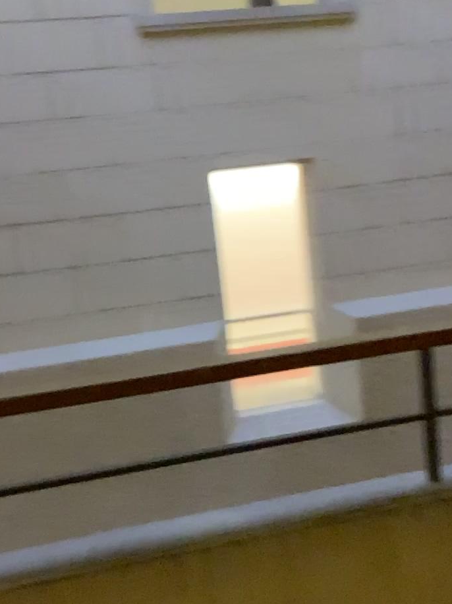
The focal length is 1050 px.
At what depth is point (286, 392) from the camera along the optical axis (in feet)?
9.40

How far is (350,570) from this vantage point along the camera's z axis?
283cm

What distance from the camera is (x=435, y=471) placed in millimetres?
2998

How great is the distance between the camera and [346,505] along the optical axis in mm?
2826

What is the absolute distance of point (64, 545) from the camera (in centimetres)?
262

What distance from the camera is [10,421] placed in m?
2.62

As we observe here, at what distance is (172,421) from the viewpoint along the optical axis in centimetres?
276

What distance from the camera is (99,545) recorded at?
261cm
